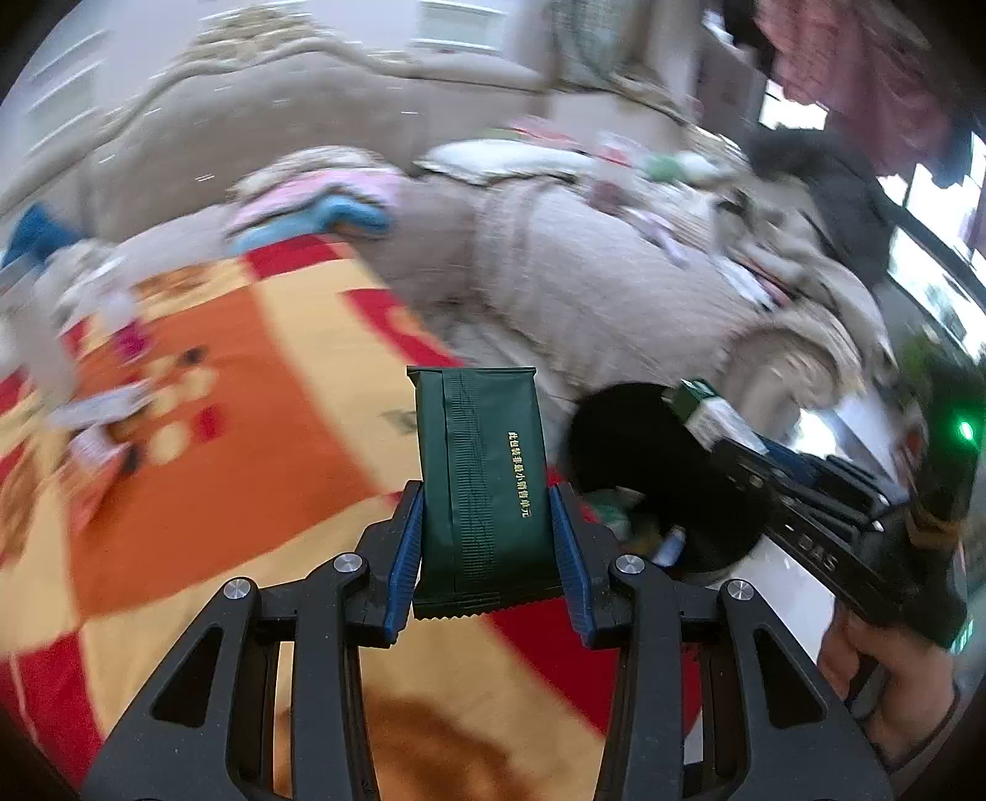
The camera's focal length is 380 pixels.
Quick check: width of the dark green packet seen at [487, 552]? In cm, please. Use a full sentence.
Measured across, the dark green packet seen at [487, 552] comes to 3.9 cm.
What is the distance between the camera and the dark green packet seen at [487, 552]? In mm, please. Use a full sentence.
The distance between the lens and the dark green packet seen at [487, 552] is 108 mm.
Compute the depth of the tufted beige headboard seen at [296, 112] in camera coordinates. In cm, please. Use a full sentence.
The camera sees the tufted beige headboard seen at [296, 112] at a depth of 98.3 cm.
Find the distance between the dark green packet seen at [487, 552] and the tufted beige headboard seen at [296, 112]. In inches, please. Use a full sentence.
The dark green packet seen at [487, 552] and the tufted beige headboard seen at [296, 112] sit about 63.4 in from each other.
